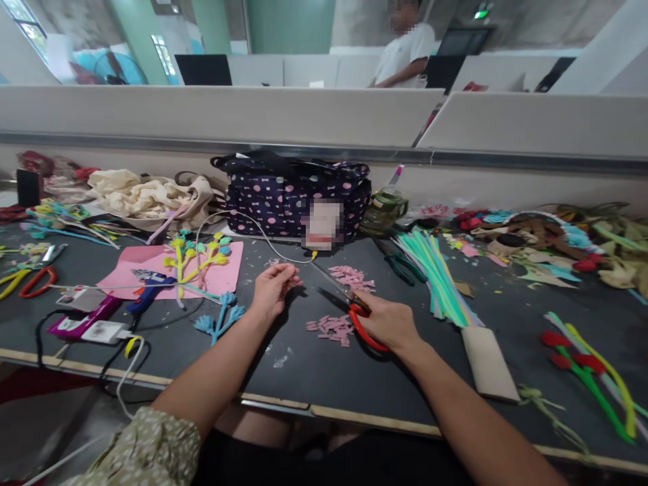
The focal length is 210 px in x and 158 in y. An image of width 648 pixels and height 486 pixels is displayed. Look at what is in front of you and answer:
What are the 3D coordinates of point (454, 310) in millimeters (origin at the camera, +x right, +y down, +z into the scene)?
(242, 168, 447)

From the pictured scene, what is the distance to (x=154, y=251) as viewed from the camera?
49.0cm

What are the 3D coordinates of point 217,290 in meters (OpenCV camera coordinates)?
(-0.233, 0.139, 0.438)

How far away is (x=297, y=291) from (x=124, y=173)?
0.633 metres

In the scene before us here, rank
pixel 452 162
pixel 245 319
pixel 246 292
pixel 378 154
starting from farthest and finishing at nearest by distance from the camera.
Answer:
1. pixel 452 162
2. pixel 378 154
3. pixel 246 292
4. pixel 245 319

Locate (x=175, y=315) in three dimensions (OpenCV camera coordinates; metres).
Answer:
(-0.292, 0.189, 0.380)

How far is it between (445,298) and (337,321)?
22.6cm

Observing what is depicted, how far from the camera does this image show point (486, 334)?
16.18 inches

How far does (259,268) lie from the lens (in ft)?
1.642

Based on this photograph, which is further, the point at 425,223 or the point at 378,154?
the point at 425,223

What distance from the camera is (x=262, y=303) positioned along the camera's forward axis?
0.350 meters

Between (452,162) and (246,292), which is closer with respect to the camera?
(246,292)

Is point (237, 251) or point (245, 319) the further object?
point (237, 251)

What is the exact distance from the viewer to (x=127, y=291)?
399 mm

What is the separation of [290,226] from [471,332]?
1.442 ft

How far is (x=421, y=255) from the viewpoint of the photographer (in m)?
0.561

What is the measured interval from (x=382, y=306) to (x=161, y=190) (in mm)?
654

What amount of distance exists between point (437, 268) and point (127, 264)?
2.402 ft

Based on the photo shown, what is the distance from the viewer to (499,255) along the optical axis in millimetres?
645

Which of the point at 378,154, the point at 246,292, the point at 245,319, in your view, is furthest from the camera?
the point at 378,154

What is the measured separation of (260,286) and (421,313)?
326 millimetres

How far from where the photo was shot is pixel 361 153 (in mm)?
554

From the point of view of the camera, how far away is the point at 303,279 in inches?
19.28
